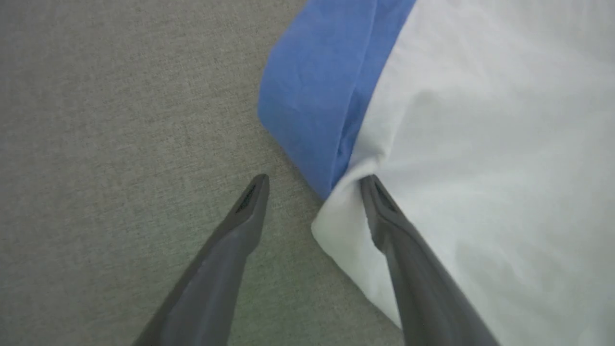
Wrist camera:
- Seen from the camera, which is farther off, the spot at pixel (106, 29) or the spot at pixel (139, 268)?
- The spot at pixel (106, 29).
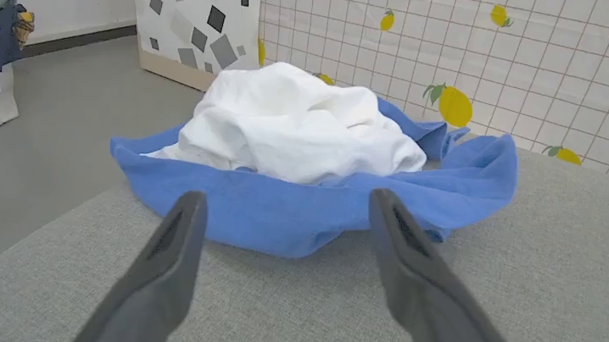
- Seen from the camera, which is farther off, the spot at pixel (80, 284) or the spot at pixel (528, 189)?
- The spot at pixel (528, 189).
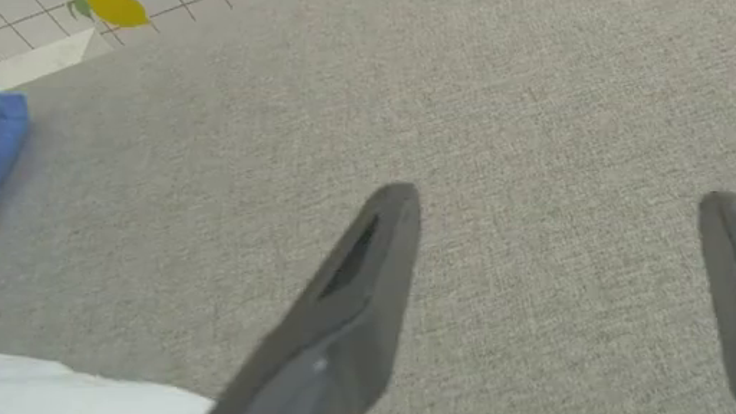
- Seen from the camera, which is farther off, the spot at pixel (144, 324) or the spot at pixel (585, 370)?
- The spot at pixel (144, 324).
